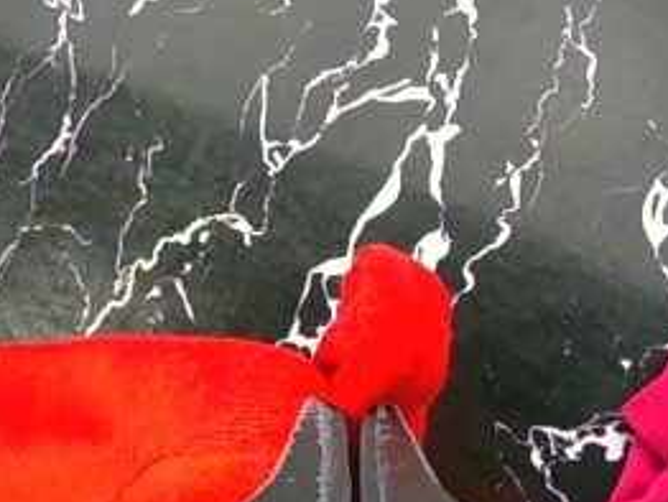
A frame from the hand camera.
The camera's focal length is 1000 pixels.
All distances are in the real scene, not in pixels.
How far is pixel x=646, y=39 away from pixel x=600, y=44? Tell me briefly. The 3D distance between pixel x=646, y=39 and pixel x=600, y=44 comes to 0.7 inches.
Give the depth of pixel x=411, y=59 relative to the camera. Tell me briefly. Measured from the camera, pixel x=411, y=59 is 15.8 inches away.
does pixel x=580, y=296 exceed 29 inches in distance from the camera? no
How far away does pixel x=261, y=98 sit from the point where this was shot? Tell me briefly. The photo places pixel x=261, y=98 at a depth of 16.0 inches.
